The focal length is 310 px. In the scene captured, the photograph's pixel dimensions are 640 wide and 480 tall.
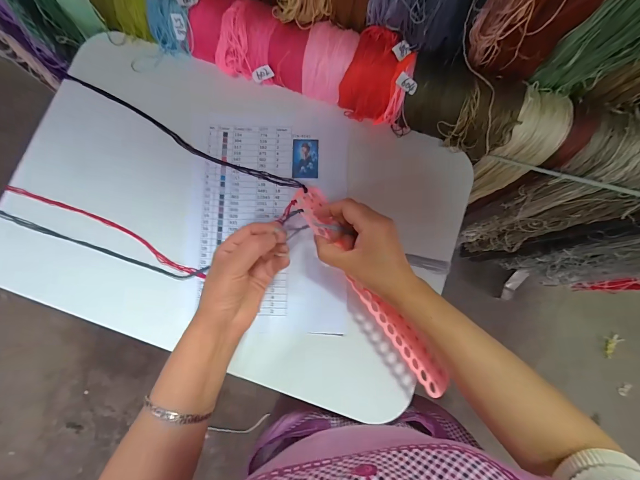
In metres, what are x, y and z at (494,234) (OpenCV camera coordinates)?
(0.371, -0.013, 0.652)

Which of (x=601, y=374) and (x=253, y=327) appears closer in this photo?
(x=253, y=327)

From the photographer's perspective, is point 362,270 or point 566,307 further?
point 566,307

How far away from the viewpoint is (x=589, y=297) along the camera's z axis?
3.962 feet

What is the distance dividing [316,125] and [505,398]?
1.289ft

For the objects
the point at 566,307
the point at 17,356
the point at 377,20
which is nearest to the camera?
the point at 377,20

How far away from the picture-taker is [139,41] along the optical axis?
17.13 inches

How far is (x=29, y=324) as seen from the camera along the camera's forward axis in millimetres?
1157

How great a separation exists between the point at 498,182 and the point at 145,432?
543mm

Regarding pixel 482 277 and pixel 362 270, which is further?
pixel 482 277

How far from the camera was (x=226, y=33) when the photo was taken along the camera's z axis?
390mm

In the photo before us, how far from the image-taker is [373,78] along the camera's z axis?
38.1 centimetres

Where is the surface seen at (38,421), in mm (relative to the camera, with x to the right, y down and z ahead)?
(-1071, 690, 1164)

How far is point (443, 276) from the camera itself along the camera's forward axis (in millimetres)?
402

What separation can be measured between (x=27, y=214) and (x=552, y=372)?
6.130 ft

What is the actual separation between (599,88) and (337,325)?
0.42m

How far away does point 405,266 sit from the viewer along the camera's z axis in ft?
1.13

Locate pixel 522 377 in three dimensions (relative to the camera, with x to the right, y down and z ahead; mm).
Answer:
(202, 137, 305)

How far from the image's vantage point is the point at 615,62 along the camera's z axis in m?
0.31

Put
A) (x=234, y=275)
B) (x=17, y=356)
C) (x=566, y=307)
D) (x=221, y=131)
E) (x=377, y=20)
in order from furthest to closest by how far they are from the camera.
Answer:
(x=566, y=307) > (x=17, y=356) > (x=221, y=131) > (x=377, y=20) > (x=234, y=275)

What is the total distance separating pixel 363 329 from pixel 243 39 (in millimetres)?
401

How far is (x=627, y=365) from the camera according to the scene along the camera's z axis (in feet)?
3.83

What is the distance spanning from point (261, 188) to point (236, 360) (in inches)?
9.00
